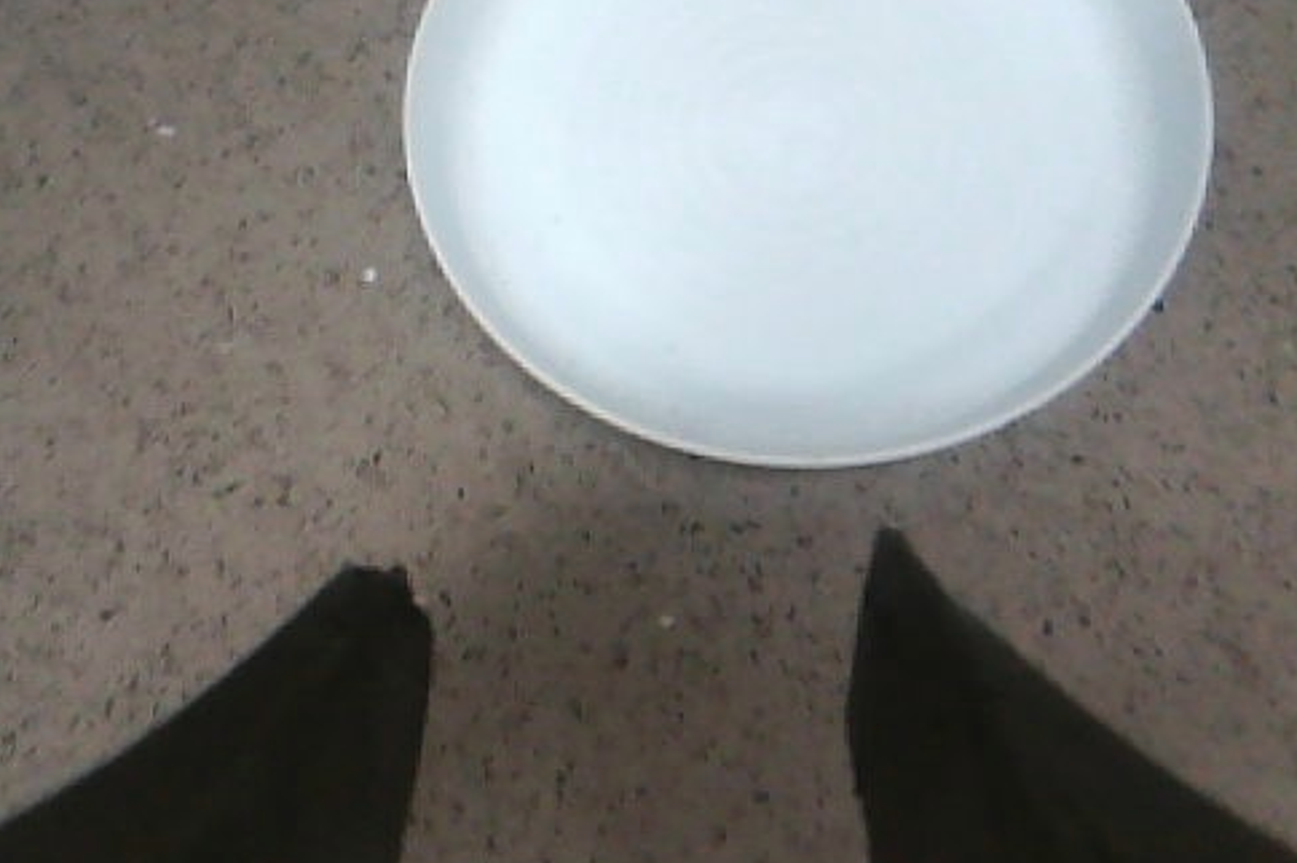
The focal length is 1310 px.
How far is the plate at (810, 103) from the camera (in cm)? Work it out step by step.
Actual size ~ 18.2 cm
Opposite edges: (405, 123), (1209, 123)
Size in pixels = 1209 - 405 = 804 px
Distance = focal length * actual size / size in pixels = 1310 * 18.2 / 804 = 29.7 cm
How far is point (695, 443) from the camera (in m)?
0.27
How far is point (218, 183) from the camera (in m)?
0.33
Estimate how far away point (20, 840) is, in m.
0.07
